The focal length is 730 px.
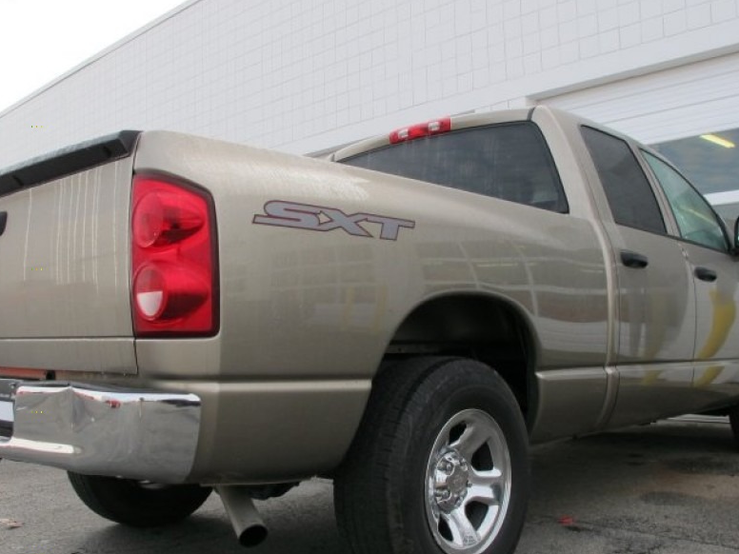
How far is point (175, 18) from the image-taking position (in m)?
14.5

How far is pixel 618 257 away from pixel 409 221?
1432 millimetres

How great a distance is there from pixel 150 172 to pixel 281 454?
0.91 meters

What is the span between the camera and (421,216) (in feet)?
8.44

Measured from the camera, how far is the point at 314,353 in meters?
2.18

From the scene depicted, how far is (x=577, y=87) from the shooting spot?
851cm

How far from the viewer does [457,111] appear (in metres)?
9.52

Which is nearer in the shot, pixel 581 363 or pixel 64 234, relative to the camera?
pixel 64 234

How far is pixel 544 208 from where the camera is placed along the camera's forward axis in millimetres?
3439

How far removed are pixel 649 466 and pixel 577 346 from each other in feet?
7.88

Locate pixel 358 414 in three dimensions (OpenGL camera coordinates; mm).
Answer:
(-35, -434, -2305)

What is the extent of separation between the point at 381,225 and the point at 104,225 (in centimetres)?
87

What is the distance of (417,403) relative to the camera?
2.40m

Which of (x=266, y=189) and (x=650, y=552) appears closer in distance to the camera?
(x=266, y=189)

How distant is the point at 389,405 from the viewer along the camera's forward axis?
7.88 feet

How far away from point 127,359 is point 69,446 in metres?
0.29

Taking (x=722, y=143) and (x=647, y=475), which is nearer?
(x=647, y=475)

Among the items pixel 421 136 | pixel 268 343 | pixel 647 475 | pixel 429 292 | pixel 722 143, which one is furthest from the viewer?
pixel 722 143

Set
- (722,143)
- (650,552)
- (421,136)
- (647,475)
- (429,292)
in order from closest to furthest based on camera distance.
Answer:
(429,292), (650,552), (421,136), (647,475), (722,143)

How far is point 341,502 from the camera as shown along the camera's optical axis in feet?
7.76

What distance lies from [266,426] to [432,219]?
968 millimetres

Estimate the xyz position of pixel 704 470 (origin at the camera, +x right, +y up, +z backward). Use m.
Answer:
(2.19, -1.27, -4.91)

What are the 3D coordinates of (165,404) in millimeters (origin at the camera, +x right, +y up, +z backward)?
(-541, -337, -1911)
